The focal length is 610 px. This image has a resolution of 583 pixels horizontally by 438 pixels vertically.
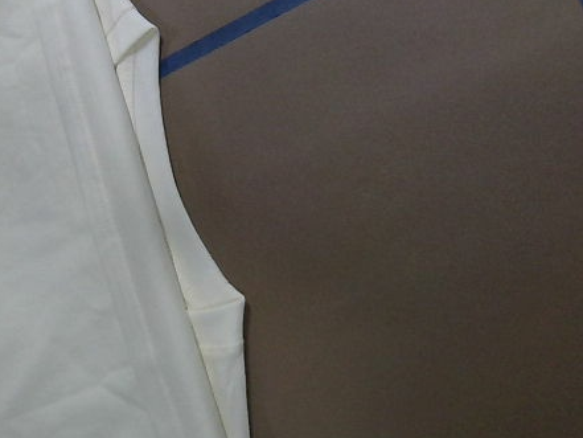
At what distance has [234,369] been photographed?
326 mm

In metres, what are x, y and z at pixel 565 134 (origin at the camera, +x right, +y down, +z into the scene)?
(0.123, -0.038, 0.278)

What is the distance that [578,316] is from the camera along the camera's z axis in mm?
275

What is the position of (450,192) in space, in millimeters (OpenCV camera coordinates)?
(75, -13, 294)

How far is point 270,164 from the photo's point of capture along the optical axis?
32.3 centimetres

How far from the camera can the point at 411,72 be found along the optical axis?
300mm

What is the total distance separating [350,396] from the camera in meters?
0.31

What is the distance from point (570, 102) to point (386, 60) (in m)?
0.09

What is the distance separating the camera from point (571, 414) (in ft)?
0.91

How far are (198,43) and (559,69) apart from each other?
18.5 cm

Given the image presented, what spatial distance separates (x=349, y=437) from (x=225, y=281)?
0.10 m

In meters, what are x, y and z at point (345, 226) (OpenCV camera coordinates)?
(0.027, 0.004, 0.310)

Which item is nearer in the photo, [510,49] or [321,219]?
[510,49]

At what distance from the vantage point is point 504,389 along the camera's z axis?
285 mm

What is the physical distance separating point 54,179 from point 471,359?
25.3 centimetres

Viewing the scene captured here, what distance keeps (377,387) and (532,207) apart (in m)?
0.11

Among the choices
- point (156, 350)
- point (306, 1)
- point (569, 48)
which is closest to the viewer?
point (569, 48)

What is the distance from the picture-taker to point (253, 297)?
12.82 inches

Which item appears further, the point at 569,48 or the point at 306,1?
the point at 306,1

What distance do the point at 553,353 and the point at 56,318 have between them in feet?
0.89

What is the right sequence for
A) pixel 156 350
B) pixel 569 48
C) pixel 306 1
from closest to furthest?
pixel 569 48 < pixel 306 1 < pixel 156 350

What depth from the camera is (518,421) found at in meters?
0.28

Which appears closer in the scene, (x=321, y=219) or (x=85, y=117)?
(x=321, y=219)
